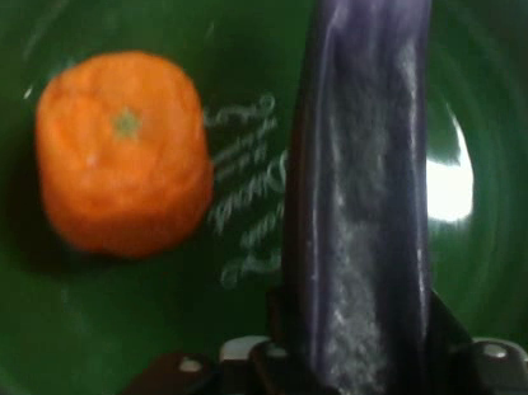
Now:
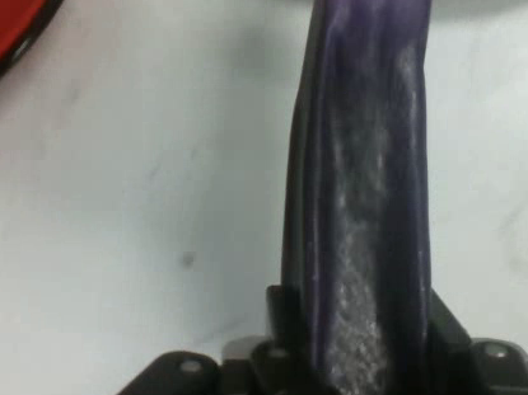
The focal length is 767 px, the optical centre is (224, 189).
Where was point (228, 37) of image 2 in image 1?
out of view
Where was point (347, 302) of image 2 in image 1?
moved
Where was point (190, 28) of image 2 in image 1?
out of view
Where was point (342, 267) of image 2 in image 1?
moved
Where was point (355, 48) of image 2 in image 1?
moved
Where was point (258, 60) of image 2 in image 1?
out of view
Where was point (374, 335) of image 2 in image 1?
moved
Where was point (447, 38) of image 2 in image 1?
out of view
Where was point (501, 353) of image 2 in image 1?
on the gripper
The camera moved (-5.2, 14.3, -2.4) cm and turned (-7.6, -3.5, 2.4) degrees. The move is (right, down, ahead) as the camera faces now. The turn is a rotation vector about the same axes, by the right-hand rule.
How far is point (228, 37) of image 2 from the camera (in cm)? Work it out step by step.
Match in image 1: out of view, so can't triangulate
Depth by eye ≈ 26.6 cm
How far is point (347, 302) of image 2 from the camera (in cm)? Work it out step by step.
Match in image 1: it moved, so can't triangulate
Depth by eye ≈ 15.7 cm
